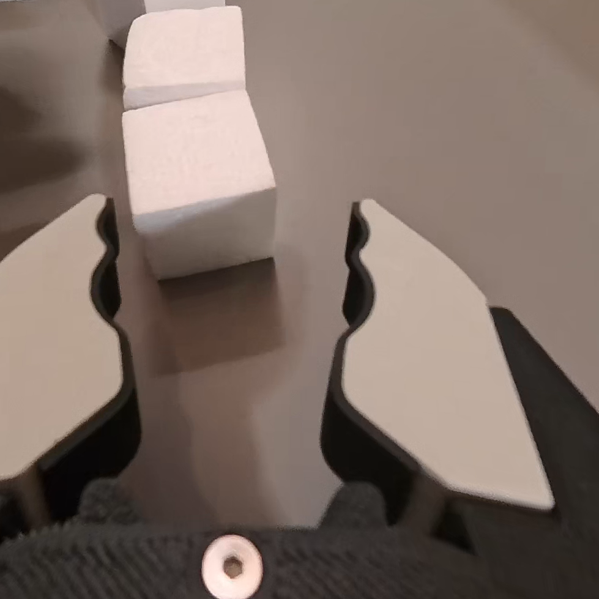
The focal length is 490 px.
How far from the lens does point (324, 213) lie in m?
0.21

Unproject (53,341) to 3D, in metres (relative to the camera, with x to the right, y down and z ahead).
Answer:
(-0.041, 0.007, 0.079)

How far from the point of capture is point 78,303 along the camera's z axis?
0.09 m

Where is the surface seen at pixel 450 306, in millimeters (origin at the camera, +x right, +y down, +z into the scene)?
(27, 0, 97)

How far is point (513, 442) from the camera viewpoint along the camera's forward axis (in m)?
0.08

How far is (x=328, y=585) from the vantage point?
0.181ft

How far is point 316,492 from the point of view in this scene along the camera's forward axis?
0.549ft

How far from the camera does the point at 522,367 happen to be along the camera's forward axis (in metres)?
0.09

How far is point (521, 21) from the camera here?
0.893 ft

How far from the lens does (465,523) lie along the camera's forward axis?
0.219 ft

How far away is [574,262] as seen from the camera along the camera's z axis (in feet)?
0.68

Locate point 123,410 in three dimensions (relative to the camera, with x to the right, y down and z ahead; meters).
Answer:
(-0.026, 0.016, 0.073)
